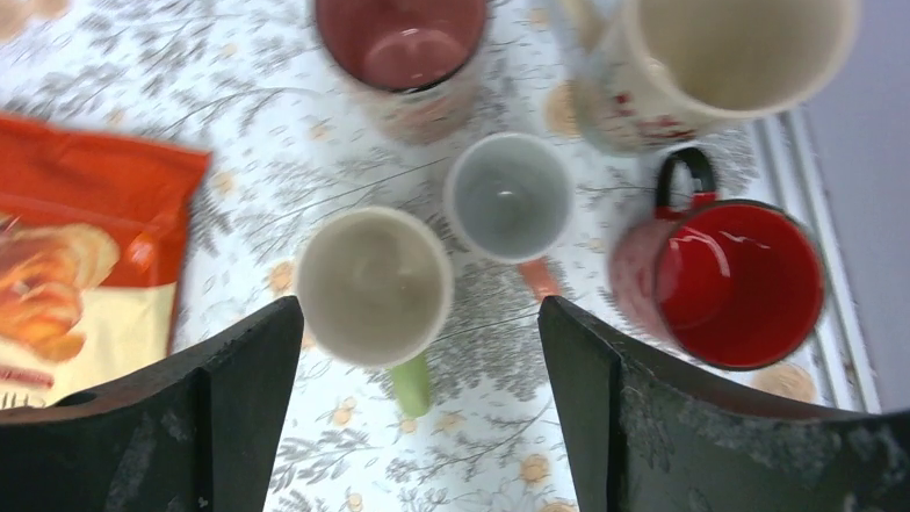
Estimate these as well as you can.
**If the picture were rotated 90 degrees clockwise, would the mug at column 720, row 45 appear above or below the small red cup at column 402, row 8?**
below

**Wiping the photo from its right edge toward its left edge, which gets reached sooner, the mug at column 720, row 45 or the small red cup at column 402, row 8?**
the mug

